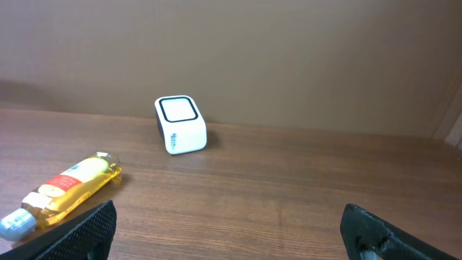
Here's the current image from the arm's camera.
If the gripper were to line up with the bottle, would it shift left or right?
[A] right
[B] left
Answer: [B] left
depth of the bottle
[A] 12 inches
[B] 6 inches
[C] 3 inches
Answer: [A] 12 inches
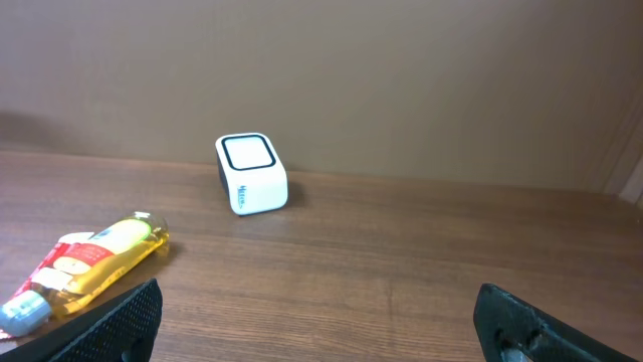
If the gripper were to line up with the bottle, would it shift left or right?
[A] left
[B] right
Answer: [A] left
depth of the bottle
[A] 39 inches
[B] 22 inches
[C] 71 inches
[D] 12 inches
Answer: [D] 12 inches
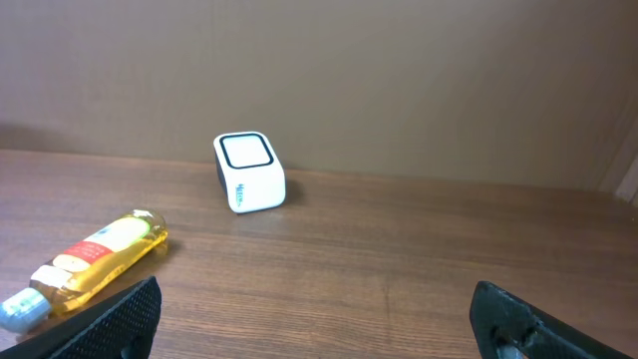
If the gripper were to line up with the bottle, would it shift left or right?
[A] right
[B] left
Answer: [B] left
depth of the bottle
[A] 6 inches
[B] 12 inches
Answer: [B] 12 inches
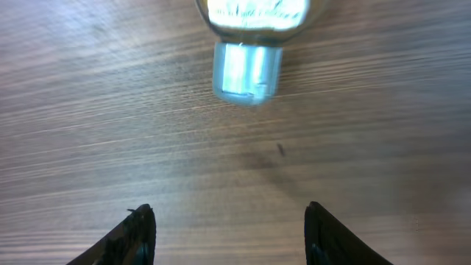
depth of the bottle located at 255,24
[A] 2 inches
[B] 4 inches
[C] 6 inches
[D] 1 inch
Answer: [B] 4 inches
